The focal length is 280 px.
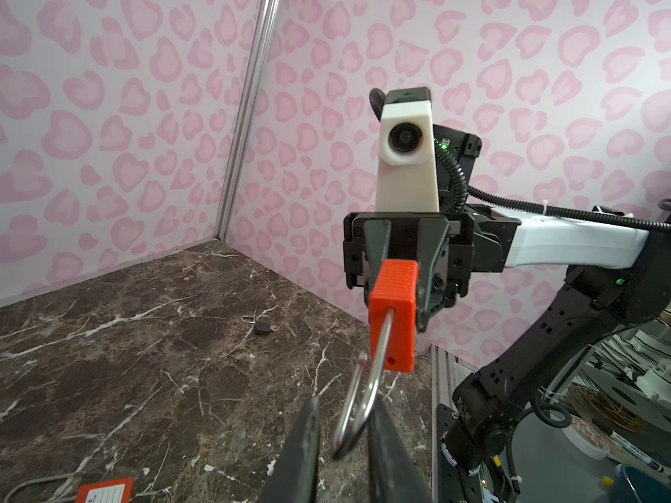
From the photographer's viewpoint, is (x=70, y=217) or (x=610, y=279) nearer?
(x=610, y=279)

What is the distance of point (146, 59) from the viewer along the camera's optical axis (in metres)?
0.529

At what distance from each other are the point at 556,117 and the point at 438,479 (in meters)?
0.711

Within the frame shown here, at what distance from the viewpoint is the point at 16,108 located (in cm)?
40.4

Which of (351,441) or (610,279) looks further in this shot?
(610,279)

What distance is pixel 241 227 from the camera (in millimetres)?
919

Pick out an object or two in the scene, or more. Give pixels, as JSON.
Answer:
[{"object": "red tag", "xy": [105, 493]}]

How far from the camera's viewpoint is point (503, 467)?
0.508 m

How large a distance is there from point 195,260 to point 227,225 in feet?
0.677

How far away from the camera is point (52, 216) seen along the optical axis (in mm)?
493

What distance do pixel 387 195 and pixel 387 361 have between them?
116 mm

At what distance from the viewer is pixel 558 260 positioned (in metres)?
0.309

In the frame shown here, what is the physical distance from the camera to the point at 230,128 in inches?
31.01

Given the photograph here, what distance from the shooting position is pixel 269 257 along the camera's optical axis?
3.009ft

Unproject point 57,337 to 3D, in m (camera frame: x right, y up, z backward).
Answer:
(-0.420, -0.121, -0.434)

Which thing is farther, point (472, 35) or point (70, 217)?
point (472, 35)

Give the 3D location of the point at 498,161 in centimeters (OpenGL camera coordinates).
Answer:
(38.6, 20.0, -65.8)

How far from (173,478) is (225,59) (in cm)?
77.0
